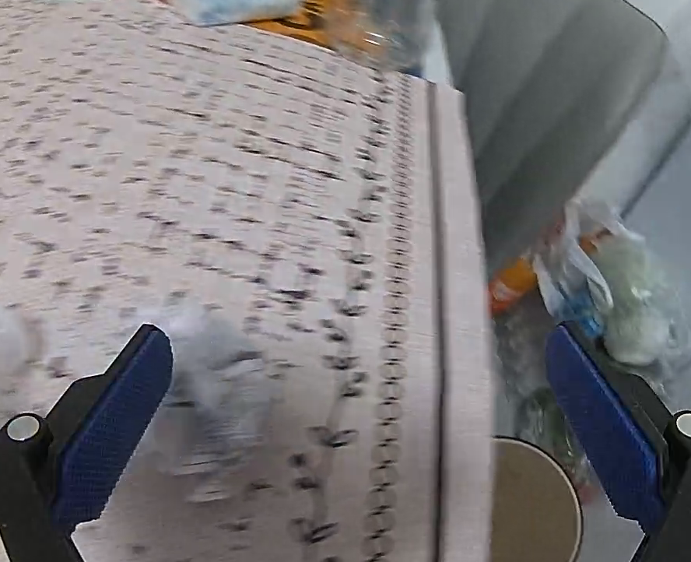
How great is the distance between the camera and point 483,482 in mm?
226

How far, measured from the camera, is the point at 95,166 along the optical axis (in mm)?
274

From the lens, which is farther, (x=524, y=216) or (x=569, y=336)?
(x=524, y=216)

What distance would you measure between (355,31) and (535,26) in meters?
0.44

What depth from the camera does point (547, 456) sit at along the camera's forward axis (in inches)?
23.43

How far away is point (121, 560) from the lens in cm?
15.6

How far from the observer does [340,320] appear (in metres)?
0.26

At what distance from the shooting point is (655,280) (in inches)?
34.15

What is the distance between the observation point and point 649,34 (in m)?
0.53

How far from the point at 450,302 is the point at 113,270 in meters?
0.20

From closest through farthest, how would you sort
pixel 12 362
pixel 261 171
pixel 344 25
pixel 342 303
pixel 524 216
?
pixel 12 362, pixel 342 303, pixel 261 171, pixel 344 25, pixel 524 216

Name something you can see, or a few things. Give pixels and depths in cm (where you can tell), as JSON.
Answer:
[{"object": "desk", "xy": [139, 180], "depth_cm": 28.0}, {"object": "crumpled grey wrapper", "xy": [213, 390]}]

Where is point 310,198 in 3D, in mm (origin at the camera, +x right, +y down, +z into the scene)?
(-24, -55, 316)

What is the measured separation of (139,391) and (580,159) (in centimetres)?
62.2

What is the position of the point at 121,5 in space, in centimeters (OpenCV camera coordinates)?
(-24.4, -28.1, 40.7)

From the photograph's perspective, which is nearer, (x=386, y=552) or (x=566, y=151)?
(x=386, y=552)

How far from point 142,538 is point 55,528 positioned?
140 millimetres

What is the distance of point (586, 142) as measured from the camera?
56.9cm
